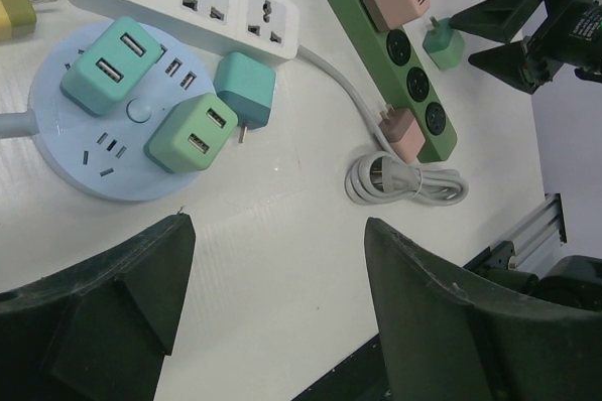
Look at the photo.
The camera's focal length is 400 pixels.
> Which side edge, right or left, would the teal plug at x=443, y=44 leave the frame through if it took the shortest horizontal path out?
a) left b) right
b) right
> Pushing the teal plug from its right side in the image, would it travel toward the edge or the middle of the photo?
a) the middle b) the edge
a) the middle
